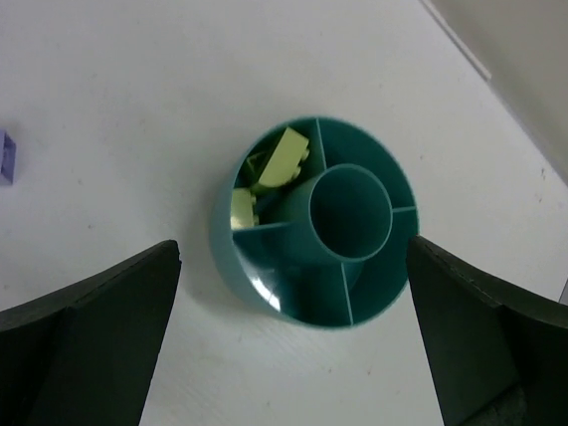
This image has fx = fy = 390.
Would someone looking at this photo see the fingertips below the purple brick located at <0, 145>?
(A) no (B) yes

B

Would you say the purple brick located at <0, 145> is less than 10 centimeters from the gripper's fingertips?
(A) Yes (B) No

B

